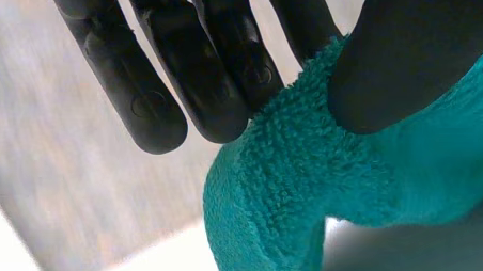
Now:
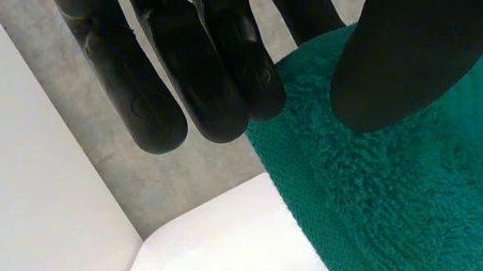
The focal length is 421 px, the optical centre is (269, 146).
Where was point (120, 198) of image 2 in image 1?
[39, 257]
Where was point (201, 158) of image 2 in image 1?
[128, 213]
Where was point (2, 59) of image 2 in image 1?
out of view
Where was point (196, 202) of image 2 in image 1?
[122, 259]
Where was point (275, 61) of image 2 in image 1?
hidden
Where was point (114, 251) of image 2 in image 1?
out of view
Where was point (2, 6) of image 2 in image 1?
out of view
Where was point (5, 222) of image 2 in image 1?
out of view
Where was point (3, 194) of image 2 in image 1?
out of view
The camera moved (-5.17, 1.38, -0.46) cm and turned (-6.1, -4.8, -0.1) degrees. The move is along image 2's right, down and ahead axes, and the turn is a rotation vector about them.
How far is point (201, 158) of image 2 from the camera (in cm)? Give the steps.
In image 1: (128, 213)
Lens distortion: small
Without the rotation = (128, 213) rotated by (6.1, 4.8, 0.1) degrees = (167, 166)
Shift in x = 167 - 201 = -34 px
Pixels from centre = 167 - 269 = -102 px
Depth = (focal length · move right - pixels from centre · move ahead) / shift = (421 · (-5.17) - (-102) · (-0.46)) / (-34) = (-2176.57 - 46.92) / (-34) = -2223.49 / (-34) = 65.4 cm
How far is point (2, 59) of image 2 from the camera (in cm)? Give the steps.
In image 1: out of view, so can't triangulate
Estimated depth ≈ 54.9 cm
